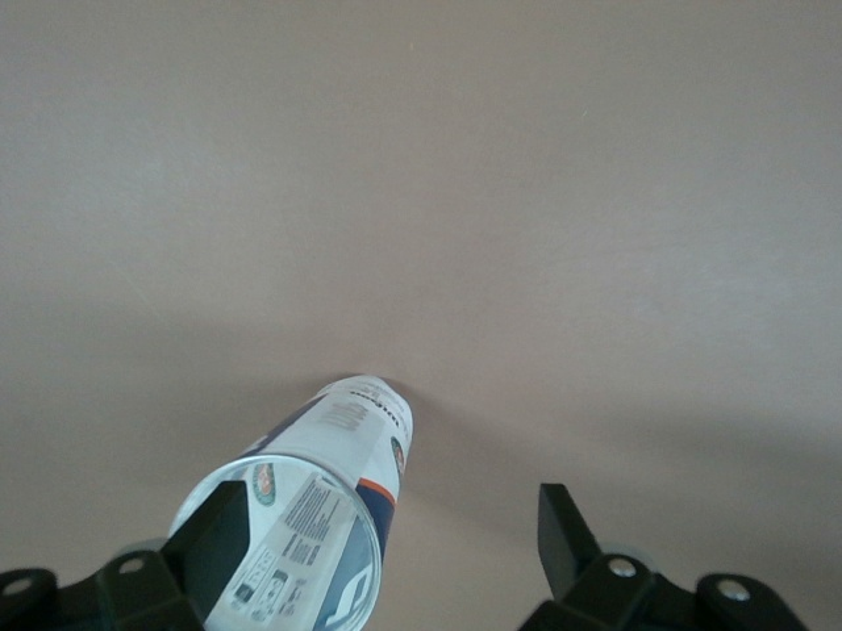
From the hand's current position, the can is to the left.
In the pointing direction, the distance still to close between the jaws and the can is 0.9 inches.
